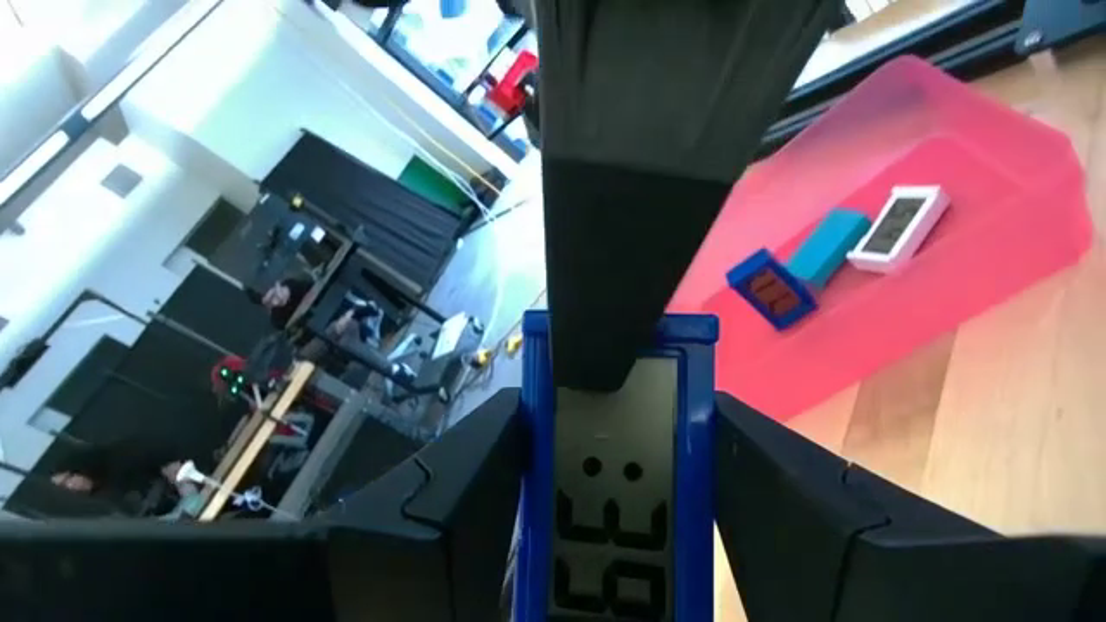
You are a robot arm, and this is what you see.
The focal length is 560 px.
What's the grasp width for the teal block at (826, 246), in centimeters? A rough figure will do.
3
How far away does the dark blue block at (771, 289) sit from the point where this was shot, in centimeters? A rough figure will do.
40
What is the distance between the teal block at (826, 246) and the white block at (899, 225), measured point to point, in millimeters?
51
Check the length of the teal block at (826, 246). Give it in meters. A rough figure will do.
0.06
